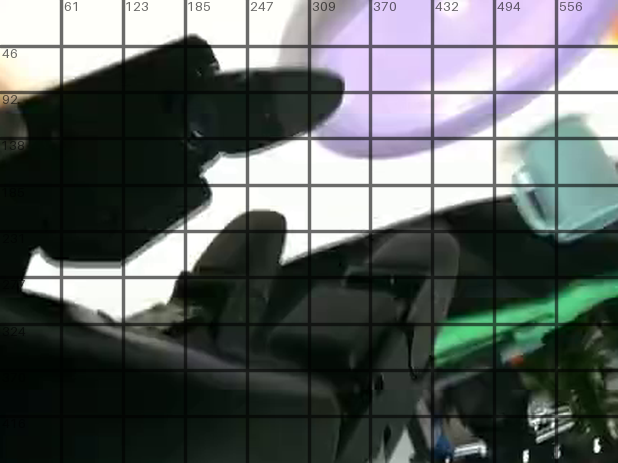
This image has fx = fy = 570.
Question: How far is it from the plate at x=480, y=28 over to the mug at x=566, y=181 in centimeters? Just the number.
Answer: 22.5

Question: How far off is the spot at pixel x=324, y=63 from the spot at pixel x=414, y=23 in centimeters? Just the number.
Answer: 5.7

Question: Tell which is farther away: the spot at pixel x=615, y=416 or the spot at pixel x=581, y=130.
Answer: spot at pixel x=615, y=416

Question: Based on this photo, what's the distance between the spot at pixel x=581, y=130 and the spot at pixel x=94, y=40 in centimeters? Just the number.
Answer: 43.4

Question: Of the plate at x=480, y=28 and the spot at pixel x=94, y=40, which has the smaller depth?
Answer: spot at pixel x=94, y=40

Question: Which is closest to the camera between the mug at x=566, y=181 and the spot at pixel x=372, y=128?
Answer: spot at pixel x=372, y=128

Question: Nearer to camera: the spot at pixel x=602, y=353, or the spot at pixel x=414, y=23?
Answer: spot at pixel x=414, y=23

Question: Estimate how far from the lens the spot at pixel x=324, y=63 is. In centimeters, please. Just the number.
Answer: 29.5

